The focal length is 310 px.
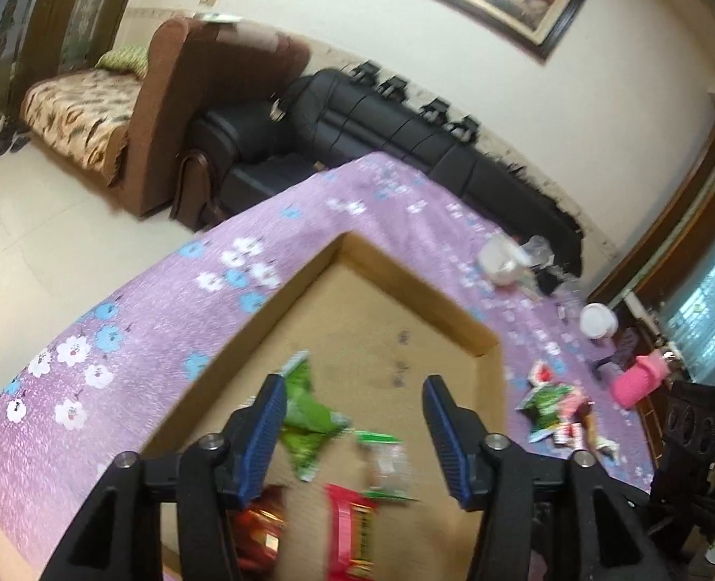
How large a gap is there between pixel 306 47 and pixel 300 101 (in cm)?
40.0

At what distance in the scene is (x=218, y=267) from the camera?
0.224 metres

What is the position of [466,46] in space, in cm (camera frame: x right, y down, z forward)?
(58.0, -129.8, 120.2)

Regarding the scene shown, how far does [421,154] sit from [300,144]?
59.1cm

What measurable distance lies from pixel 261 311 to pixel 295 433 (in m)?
0.075

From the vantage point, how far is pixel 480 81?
4.249ft

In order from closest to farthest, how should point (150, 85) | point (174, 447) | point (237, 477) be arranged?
point (237, 477)
point (174, 447)
point (150, 85)

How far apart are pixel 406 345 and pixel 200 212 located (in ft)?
4.050

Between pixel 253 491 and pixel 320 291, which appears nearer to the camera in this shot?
pixel 253 491

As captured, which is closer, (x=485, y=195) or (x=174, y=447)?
(x=174, y=447)

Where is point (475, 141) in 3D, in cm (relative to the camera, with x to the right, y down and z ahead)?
(62.6, -79.7, 144.3)

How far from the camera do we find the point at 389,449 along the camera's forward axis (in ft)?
0.585

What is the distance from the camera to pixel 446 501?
17.9cm

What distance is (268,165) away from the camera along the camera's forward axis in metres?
1.190

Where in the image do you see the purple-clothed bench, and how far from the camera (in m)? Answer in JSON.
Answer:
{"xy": [120, 363], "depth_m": 0.135}

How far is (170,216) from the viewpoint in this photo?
4.040 ft

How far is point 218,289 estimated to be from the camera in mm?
210

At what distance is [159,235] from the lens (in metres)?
1.129
